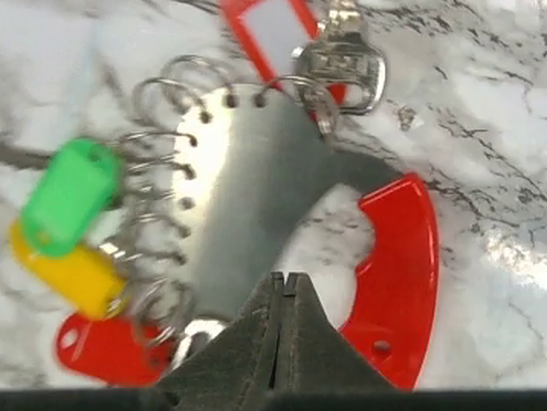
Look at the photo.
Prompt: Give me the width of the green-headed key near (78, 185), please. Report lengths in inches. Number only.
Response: 0.9

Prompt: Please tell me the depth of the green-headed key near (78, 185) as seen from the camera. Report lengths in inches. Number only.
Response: 7.7

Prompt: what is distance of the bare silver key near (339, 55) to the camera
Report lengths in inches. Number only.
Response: 6.7

